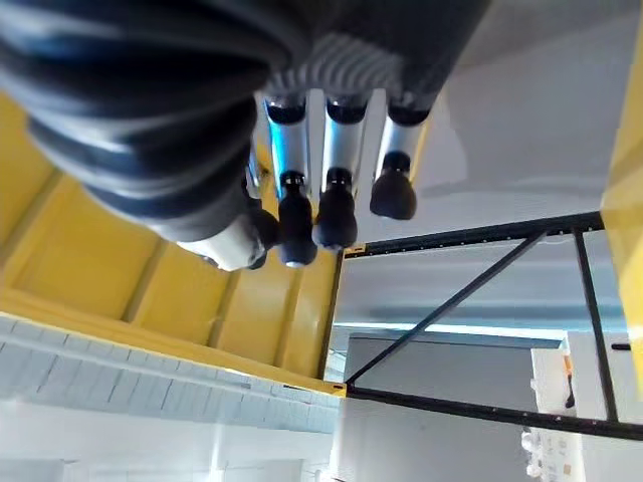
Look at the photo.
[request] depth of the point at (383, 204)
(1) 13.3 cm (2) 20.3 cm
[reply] 1
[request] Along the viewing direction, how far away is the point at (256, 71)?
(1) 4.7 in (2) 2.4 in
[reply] 2
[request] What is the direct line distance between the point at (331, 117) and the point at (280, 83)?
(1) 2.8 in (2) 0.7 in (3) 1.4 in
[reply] 3
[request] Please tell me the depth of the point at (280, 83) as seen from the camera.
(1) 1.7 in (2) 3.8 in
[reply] 2
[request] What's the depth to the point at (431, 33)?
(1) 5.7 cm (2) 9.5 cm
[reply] 2
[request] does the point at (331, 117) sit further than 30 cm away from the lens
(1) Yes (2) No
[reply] 2
